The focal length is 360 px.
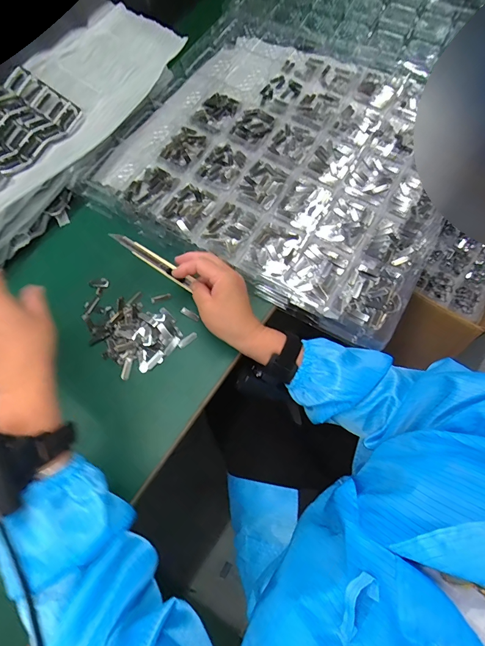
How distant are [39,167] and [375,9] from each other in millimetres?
735

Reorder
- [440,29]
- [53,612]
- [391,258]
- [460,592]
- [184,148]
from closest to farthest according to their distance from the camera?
[460,592] → [53,612] → [391,258] → [184,148] → [440,29]

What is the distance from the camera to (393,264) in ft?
1.682

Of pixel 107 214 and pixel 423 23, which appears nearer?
pixel 107 214

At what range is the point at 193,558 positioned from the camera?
1046 millimetres

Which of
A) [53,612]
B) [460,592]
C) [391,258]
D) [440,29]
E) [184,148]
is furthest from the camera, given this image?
[440,29]

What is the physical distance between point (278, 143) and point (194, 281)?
0.950 feet

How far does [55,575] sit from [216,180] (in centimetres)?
51.1

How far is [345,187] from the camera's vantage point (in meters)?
0.547

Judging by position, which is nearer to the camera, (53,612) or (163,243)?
(53,612)

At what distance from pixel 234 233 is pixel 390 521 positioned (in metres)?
0.393

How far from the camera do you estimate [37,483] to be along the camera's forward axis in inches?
11.54

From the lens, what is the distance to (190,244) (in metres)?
0.512

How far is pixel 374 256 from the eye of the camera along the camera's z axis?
1.685 ft

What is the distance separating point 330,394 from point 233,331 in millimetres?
133

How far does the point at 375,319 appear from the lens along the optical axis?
1.563 feet

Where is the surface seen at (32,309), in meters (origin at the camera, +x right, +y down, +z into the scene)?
(-0.213, -0.014, 0.364)

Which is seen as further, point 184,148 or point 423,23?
point 423,23

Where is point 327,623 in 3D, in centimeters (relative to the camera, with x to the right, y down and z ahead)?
(5.6, 20.0, 23.8)

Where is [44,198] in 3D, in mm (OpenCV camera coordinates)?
(-292, -184, 528)

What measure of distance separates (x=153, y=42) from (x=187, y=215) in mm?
298

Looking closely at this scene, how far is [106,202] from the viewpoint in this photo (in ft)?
1.746

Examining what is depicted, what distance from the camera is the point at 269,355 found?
432 mm
